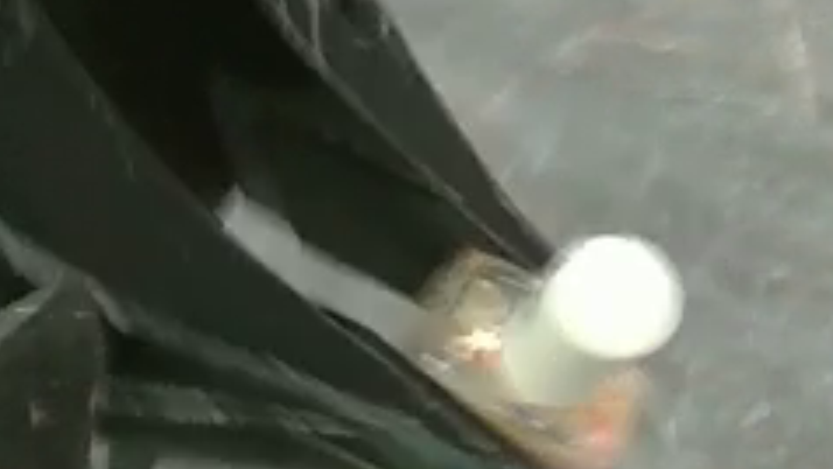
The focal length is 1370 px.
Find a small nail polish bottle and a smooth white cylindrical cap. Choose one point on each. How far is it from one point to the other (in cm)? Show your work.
Small nail polish bottle: pixel (544, 351), depth ≈ 16.8 cm
Smooth white cylindrical cap: pixel (607, 306), depth ≈ 16.2 cm
Difference across the image ≈ 1.0 cm
Depth difference = 16.8 - 16.2 = 0.6 cm
Distance = √(difference across the image² + depth difference²) = √(1.0² + 0.6²) = 1.2 cm
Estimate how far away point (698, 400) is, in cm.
53.7
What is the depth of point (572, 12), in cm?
61.4
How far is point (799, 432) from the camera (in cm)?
52.9
